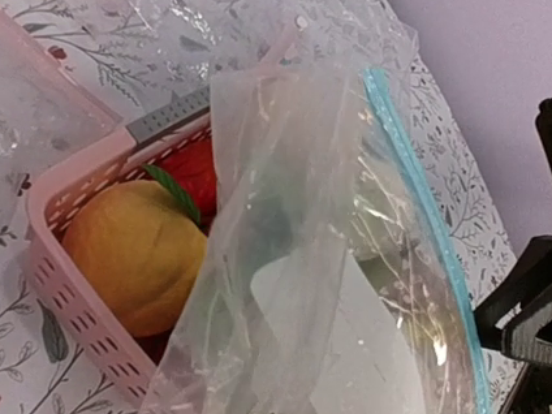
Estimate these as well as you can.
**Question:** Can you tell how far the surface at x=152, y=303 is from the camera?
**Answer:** 0.191 m.

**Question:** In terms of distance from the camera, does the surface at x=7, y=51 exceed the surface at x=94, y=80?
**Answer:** Nope.

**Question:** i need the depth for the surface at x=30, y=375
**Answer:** 0.196 m.

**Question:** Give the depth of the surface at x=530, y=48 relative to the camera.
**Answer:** 0.671 m.

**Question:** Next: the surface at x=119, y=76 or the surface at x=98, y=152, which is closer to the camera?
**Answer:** The surface at x=98, y=152.

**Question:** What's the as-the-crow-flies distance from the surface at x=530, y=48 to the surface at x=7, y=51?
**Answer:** 0.783 m.

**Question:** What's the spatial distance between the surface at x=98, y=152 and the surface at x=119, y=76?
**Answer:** 0.153 m.

